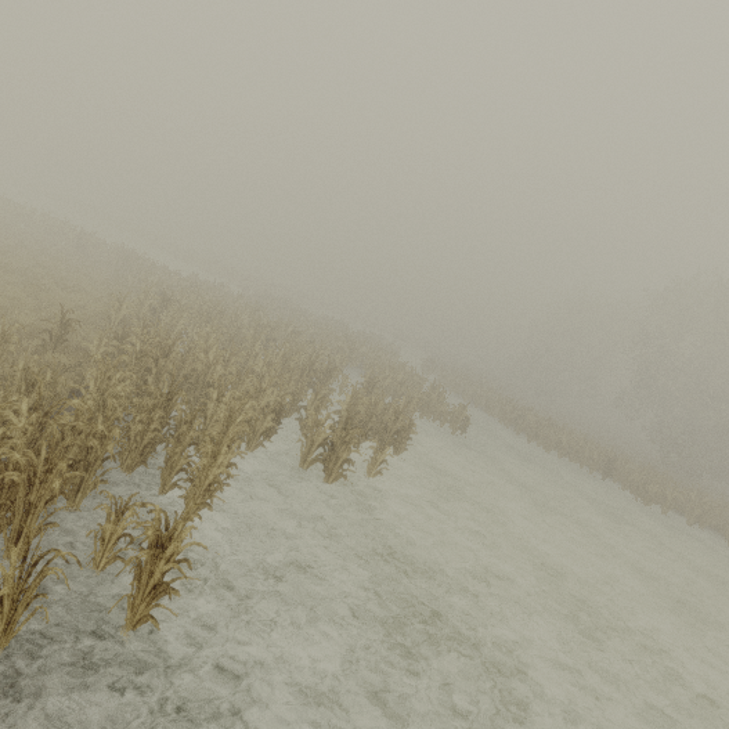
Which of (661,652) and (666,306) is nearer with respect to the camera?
(661,652)

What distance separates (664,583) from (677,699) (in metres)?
6.92

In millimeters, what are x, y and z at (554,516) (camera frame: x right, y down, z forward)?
(7125, 5707, 17106)

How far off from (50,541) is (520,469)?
65.1ft

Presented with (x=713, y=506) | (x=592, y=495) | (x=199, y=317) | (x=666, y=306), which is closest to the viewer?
(x=199, y=317)

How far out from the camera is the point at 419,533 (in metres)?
11.5

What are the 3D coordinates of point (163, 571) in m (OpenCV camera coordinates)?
(-2.35, 2.41, 5.23)

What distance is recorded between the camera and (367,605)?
26.4 ft

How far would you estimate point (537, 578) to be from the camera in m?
11.8

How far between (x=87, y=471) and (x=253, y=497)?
3627mm

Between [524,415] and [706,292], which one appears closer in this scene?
[524,415]

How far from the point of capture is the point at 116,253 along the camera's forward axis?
27854 mm

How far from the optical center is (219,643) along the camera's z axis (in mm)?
5994

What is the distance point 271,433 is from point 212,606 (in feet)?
20.3

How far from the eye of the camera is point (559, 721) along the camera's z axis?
7395 mm

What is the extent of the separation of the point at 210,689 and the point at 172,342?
28.1ft

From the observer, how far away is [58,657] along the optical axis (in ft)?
16.2

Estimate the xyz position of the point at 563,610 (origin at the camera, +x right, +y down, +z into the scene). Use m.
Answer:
(4.69, 5.79, 10.82)

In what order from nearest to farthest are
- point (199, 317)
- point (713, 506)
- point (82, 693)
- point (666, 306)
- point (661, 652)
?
point (82, 693) → point (661, 652) → point (199, 317) → point (713, 506) → point (666, 306)

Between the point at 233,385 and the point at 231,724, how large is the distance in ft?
27.4

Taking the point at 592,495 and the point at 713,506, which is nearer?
the point at 592,495

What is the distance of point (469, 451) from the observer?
69.4 ft

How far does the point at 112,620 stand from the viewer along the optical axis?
562 centimetres
